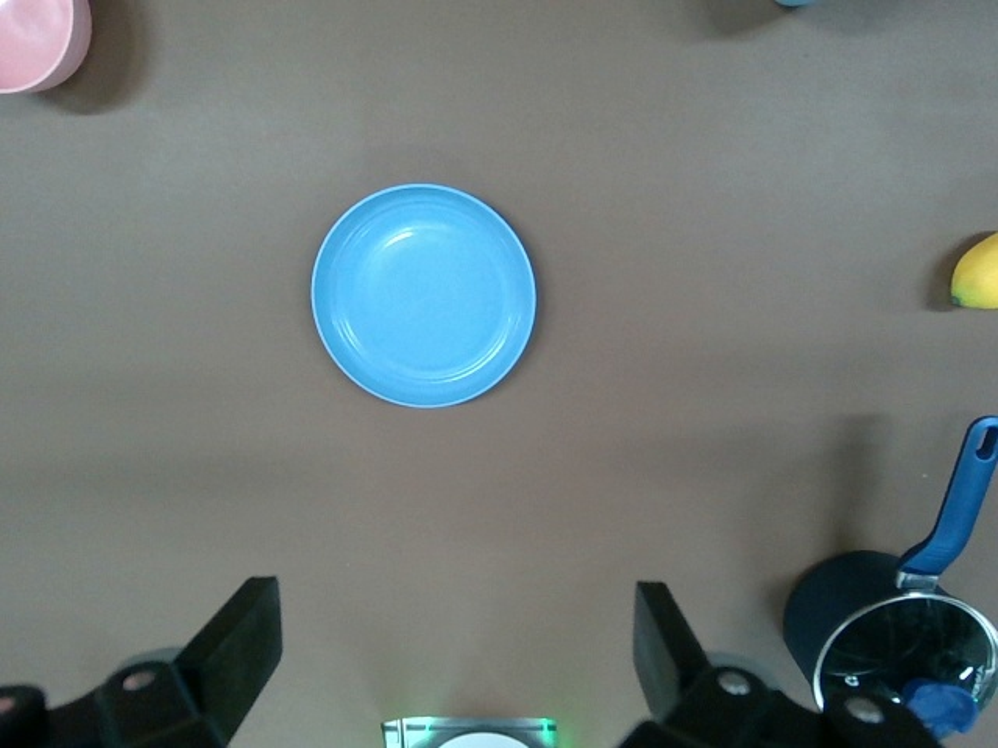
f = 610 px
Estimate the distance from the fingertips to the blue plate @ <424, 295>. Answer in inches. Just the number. 16.3
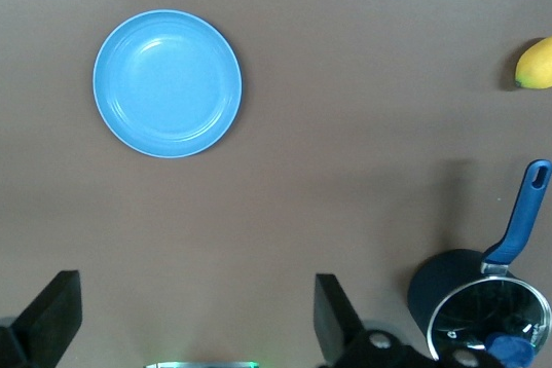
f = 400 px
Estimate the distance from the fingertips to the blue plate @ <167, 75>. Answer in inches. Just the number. 16.4
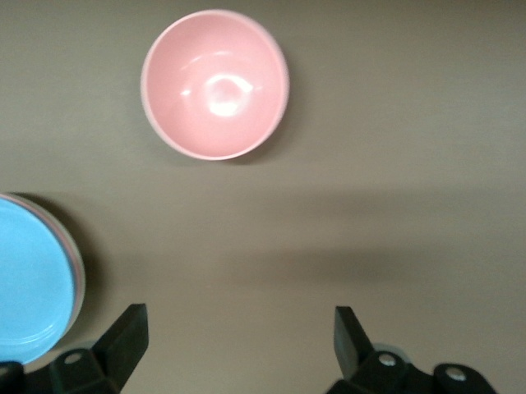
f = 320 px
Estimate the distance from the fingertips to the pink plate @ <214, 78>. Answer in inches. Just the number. 10.3
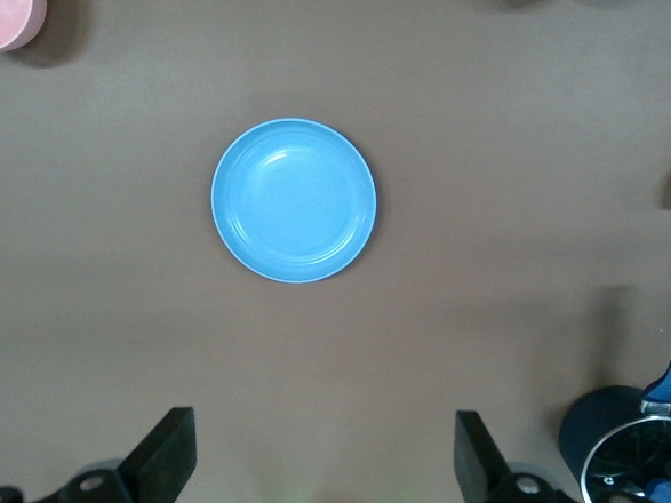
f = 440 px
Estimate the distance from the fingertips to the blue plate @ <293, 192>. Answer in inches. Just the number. 16.4
